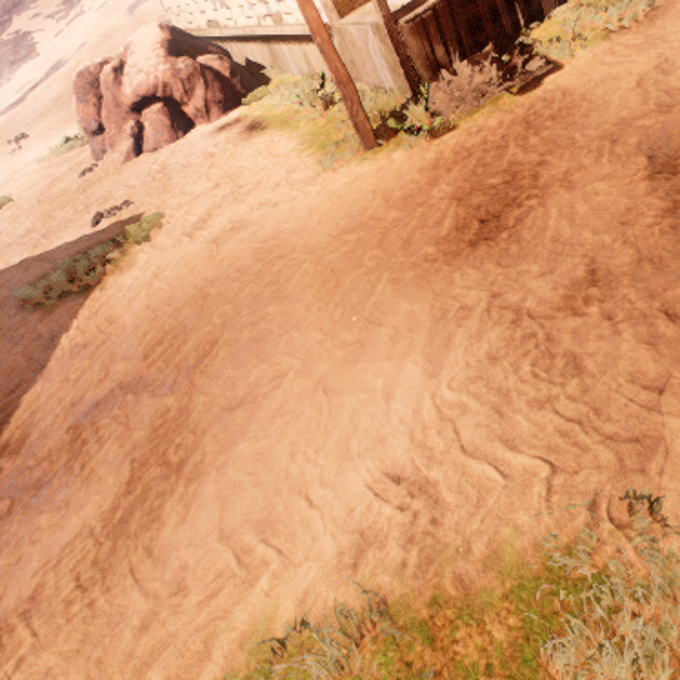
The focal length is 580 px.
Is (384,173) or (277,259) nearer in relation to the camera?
(277,259)

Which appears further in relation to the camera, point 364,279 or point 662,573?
point 364,279

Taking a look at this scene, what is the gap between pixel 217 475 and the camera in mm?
3835

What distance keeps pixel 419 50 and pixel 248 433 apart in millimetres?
5260

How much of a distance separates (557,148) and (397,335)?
2.39 meters

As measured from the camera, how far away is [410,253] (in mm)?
4650

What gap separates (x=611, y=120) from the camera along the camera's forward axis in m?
4.70

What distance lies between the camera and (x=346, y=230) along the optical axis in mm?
5408

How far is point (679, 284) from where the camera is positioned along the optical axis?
10.2 feet

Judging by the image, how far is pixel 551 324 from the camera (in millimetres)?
3371

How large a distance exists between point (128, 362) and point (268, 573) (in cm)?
280

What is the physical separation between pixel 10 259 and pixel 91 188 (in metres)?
1.94

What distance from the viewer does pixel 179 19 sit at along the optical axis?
1512cm

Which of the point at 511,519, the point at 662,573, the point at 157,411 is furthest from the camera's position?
the point at 157,411

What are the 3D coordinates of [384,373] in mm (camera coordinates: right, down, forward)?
(302, 193, 3759)

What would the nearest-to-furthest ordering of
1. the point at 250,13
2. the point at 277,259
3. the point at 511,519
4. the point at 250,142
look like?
the point at 511,519, the point at 277,259, the point at 250,142, the point at 250,13

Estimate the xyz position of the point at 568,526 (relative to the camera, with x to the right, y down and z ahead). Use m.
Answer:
(0.99, 0.79, 2.53)

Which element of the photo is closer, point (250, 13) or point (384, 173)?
point (384, 173)

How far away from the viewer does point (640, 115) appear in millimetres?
4556

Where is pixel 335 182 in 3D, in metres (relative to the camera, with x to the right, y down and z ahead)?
(-0.04, -1.75, 6.31)

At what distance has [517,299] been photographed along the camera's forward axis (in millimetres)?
3669

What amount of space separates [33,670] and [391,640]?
1.94 metres

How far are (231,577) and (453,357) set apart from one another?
1.63 meters
